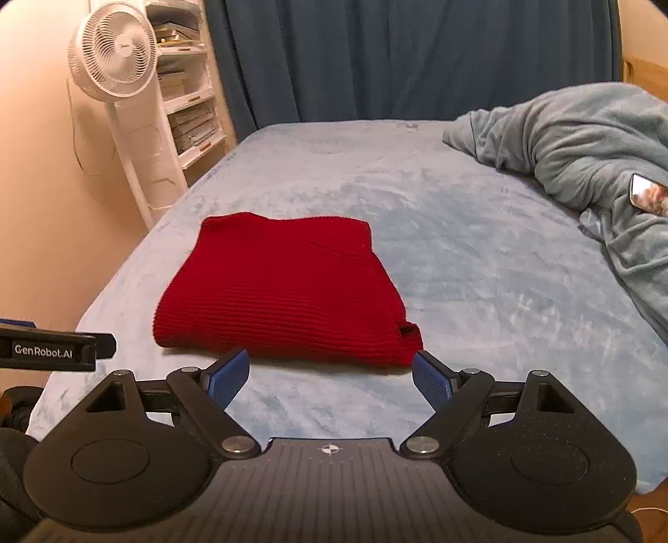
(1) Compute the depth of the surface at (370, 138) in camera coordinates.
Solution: 105.7 cm
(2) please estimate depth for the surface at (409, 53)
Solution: 105.3 cm
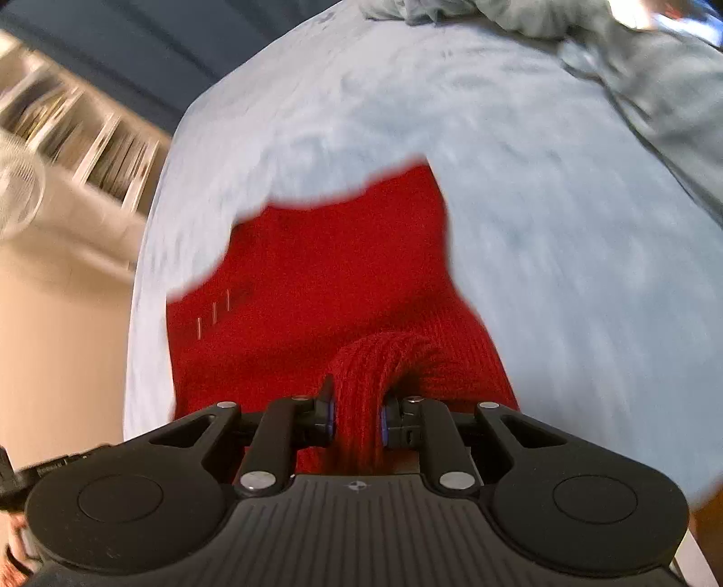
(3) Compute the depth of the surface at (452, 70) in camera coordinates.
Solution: 43.7 cm
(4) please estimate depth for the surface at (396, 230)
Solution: 36.8 cm
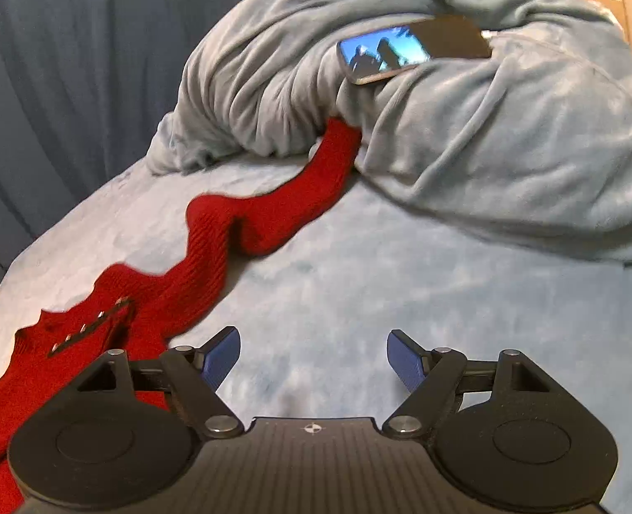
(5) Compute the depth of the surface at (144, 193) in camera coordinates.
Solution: 71.2 cm
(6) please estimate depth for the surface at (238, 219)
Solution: 33.0 cm
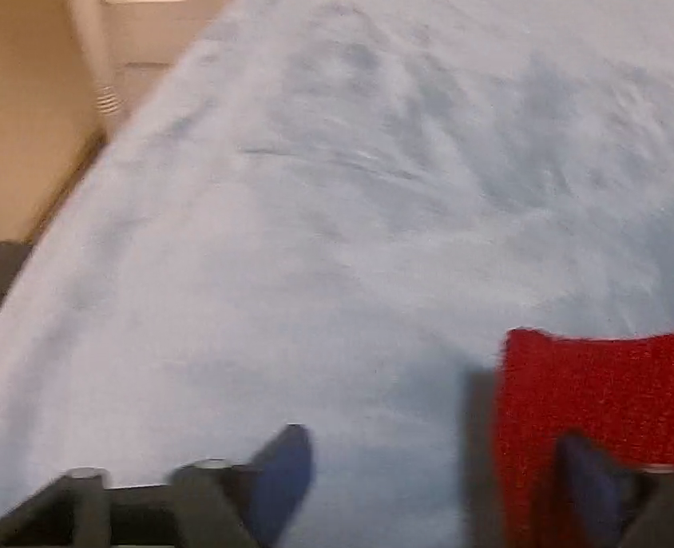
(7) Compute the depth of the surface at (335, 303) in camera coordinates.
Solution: 22.1 cm
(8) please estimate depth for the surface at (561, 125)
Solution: 29.6 cm
